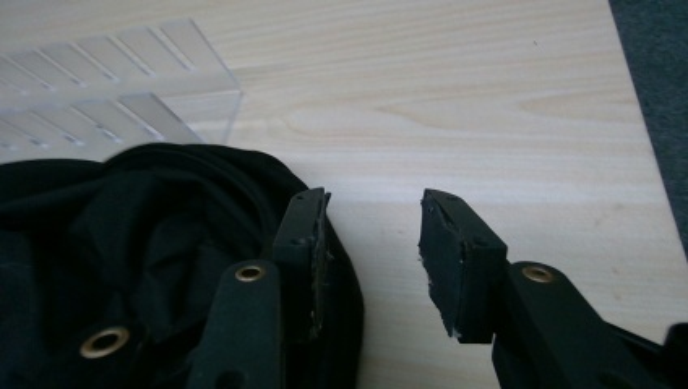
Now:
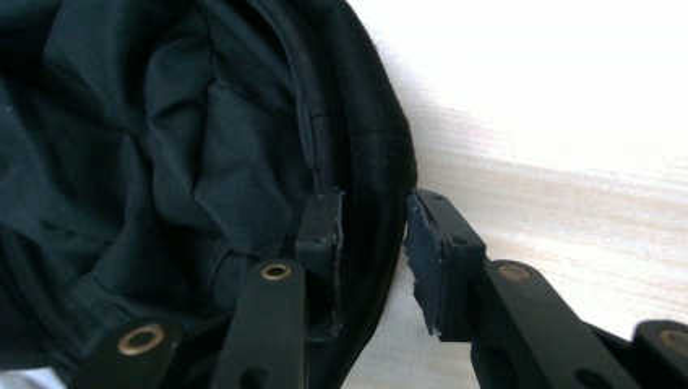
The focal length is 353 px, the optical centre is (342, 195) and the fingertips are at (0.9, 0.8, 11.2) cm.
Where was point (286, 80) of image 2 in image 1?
[258, 236]
